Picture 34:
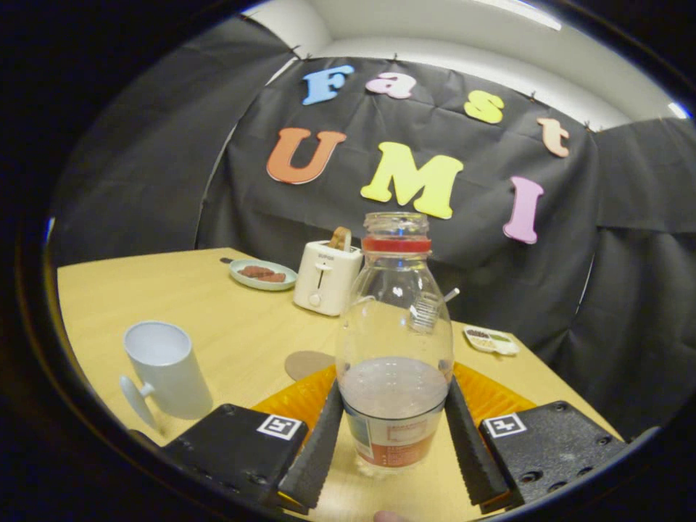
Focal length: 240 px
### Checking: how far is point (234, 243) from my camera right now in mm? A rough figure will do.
Around 993 mm.

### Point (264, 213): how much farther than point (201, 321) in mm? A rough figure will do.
Around 590 mm.

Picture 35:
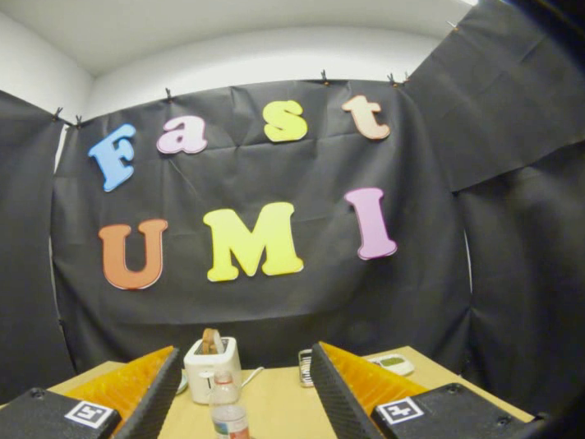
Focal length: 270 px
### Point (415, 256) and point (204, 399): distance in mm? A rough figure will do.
Around 911 mm.

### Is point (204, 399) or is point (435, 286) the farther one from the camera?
Point (435, 286).

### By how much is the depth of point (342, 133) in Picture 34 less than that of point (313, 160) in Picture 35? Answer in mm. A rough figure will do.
211 mm.

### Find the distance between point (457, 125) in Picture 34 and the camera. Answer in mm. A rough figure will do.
Around 774 mm.

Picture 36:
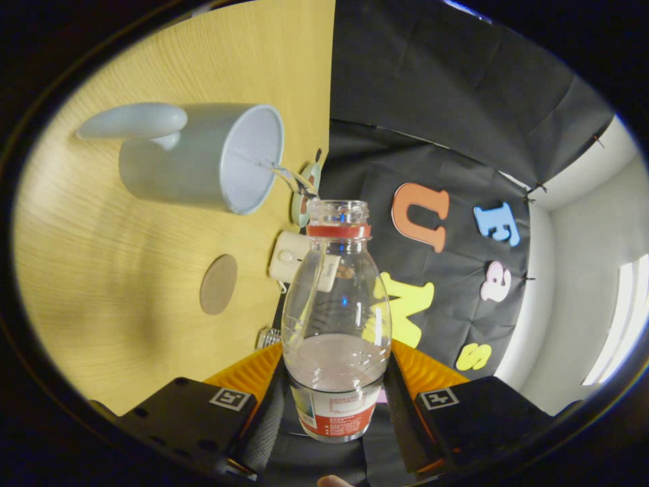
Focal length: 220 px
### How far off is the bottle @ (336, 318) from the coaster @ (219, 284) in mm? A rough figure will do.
Around 271 mm.

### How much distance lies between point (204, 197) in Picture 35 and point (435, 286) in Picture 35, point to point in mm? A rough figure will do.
Around 1013 mm.

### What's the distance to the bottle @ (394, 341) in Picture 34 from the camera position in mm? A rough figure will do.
Around 95 mm.

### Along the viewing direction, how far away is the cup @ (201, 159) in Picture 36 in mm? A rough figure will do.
Around 73 mm.

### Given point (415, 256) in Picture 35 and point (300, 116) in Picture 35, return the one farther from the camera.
Point (300, 116) in Picture 35.

